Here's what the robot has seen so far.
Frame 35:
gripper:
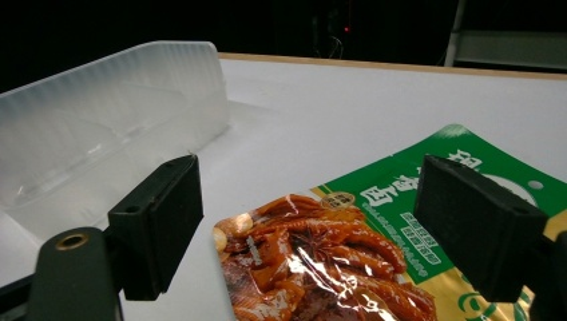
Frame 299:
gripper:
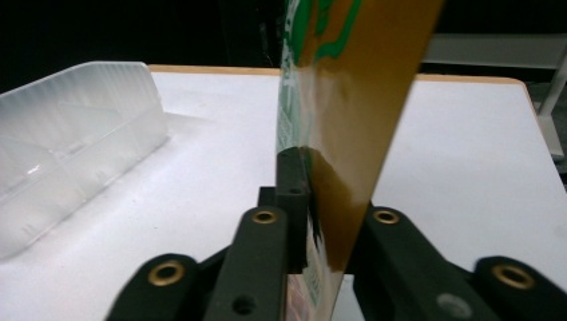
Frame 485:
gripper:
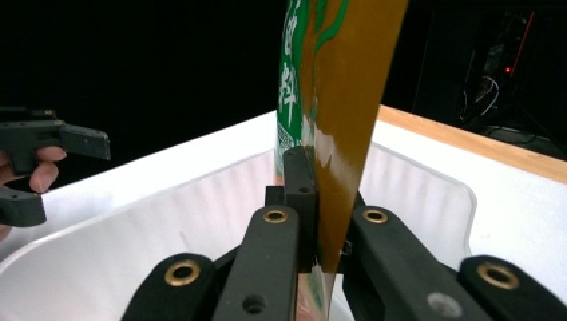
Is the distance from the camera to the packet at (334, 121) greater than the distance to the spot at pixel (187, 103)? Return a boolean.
False
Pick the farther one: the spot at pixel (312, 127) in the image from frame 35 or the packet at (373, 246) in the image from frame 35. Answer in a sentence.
The more distant is the spot at pixel (312, 127) in the image from frame 35.
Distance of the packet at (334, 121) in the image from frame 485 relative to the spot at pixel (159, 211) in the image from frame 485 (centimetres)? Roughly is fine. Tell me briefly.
They're about 16 centimeters apart.
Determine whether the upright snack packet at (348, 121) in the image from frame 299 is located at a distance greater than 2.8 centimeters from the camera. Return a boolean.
True
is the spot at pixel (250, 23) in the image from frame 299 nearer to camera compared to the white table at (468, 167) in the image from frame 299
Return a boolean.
False
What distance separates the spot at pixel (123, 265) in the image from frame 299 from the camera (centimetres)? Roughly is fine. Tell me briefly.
About 22 centimeters from the camera.
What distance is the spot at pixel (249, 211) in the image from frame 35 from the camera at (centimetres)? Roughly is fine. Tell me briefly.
Somewhere near 22 centimeters.
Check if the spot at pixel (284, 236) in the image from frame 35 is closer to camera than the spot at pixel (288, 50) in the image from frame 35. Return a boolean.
True
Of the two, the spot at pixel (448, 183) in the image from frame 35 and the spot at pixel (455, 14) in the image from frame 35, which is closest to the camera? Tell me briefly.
The spot at pixel (448, 183) in the image from frame 35.
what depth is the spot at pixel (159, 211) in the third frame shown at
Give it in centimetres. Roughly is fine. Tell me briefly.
Approximately 19 centimeters.
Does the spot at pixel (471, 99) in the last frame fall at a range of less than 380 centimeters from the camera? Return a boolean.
True
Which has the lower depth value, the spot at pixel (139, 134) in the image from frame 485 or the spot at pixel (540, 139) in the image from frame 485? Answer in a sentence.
The spot at pixel (139, 134) in the image from frame 485 is nearer.
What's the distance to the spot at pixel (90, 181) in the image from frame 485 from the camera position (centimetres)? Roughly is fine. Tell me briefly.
The depth is 39 centimeters.
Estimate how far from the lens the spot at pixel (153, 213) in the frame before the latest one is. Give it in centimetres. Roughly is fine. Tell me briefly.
27 centimeters.
